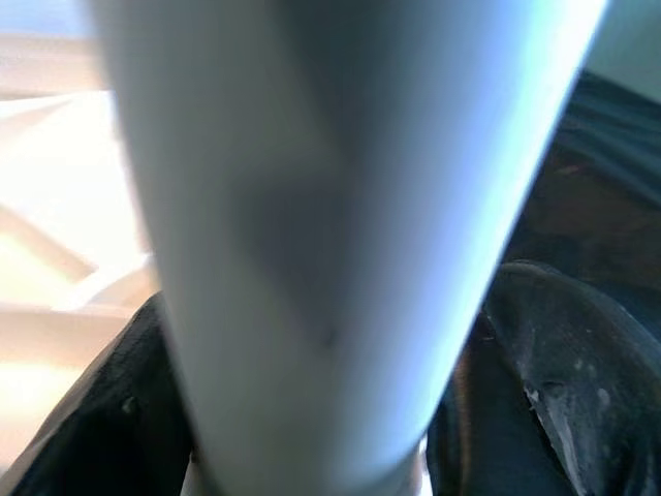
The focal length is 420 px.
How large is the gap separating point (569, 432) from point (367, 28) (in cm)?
6.1

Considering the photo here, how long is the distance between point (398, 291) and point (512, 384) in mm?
22

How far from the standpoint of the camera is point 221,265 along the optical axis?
54mm

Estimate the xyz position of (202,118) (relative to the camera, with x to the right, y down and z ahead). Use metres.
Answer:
(-0.014, -0.014, 0.047)

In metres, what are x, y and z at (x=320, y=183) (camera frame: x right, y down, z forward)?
(-0.001, -0.007, 0.047)

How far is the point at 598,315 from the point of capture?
0.06 metres

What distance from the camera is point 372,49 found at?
4.1cm

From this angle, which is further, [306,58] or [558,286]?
[558,286]

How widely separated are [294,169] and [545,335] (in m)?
0.05

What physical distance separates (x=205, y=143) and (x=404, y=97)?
0.075 feet

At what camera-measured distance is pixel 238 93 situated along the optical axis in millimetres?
45

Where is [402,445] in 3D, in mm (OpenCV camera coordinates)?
(10, 29, 60)

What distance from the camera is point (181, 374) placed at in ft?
0.21

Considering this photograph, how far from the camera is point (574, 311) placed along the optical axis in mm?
67

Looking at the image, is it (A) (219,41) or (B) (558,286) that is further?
(B) (558,286)

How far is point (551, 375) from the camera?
0.216 feet

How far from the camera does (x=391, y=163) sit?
0.04 metres

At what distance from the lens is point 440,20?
40 mm

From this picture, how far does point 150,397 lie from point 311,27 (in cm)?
5.4

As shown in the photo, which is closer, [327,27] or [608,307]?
[327,27]
